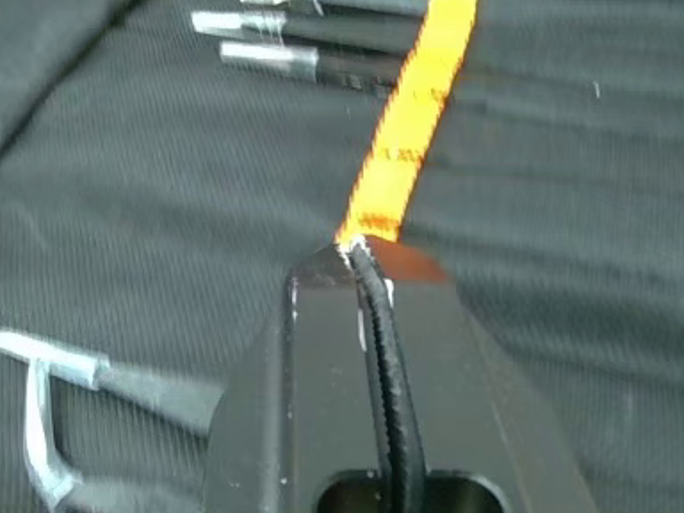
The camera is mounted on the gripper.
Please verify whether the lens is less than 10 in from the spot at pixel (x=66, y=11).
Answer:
yes
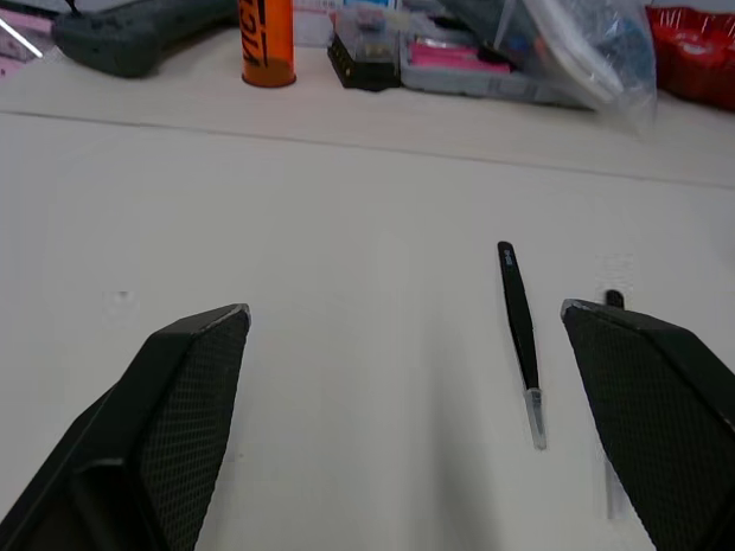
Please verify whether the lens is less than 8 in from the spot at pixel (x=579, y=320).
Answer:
yes
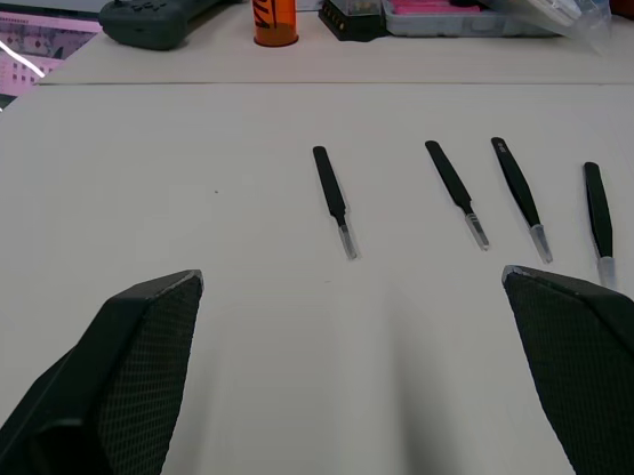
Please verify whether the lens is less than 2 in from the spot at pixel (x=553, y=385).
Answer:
no
